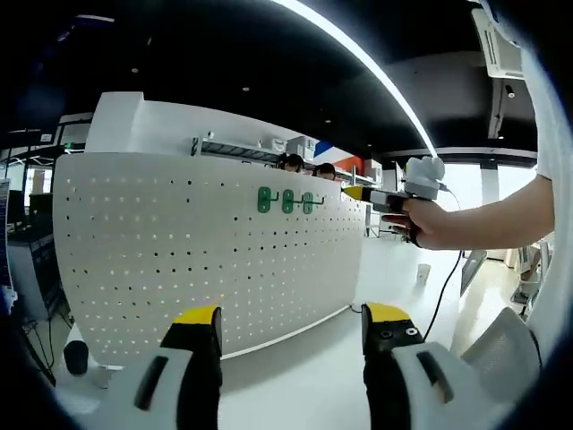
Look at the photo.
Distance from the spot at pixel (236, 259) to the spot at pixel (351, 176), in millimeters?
3628 millimeters
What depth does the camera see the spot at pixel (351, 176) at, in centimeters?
355.5 centimeters
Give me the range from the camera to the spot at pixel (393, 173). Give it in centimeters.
489.9 centimeters
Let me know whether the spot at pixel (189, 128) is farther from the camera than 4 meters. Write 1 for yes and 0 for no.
0
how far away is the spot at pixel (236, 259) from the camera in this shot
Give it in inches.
11.8 inches
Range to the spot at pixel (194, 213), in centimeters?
25.2 centimeters
